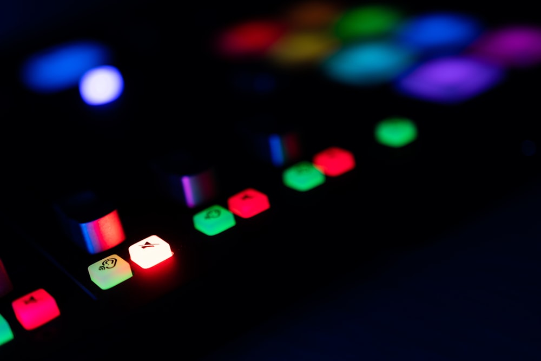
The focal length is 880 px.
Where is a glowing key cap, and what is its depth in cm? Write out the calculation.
Pixel: (35, 309)
Edge pixels: (15, 314), (57, 304)
Size in pixels = √((57 − 15)² + (314 − 304)²) = 43 px
Real size ≈ 1.0 cm
Depth = focal length × real size / size in pixels = 880 × 1.0 / 43 = 20.5 cm
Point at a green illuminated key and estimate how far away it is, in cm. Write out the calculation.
Pixel: (110, 271)
Edge pixels: (90, 275), (131, 268)
Size in pixels = √((131 − 90)² + (275 − 268)²) = 42 px
Real size ≈ 1.0 cm
Depth = focal length × real size / size in pixels = 880 × 1.0 / 42 = 21.0 cm
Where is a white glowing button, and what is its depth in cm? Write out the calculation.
Pixel: (150, 251)
Edge pixels: (130, 255), (170, 248)
Size in pixels = √((170 − 130)² + (255 − 248)²) = 41 px
Real size ≈ 1.0 cm
Depth = focal length × real size / size in pixels = 880 × 1.0 / 41 = 21.5 cm
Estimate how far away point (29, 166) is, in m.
0.243
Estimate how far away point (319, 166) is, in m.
0.245
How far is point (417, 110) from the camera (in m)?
0.261
